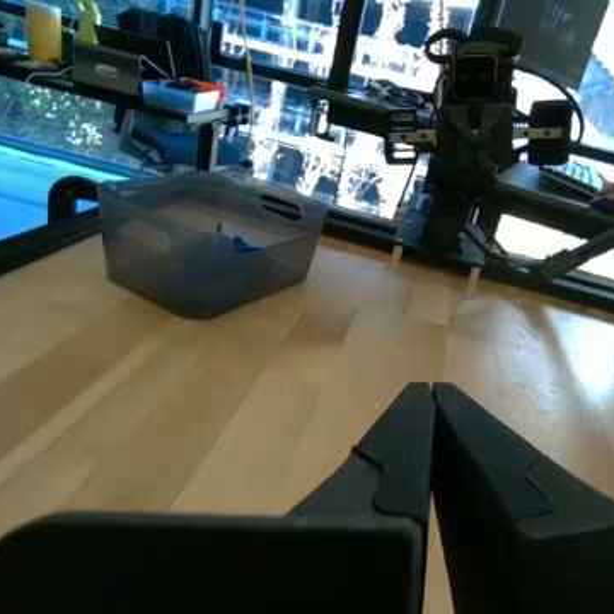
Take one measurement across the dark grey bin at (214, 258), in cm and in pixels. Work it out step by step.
Physical size ≈ 20.8 cm
Edges: (104, 245), (316, 245)
Apparent size = 316 − 104 = 212 px
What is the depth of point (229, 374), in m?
0.424
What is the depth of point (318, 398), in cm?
42.2
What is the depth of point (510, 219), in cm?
118.4
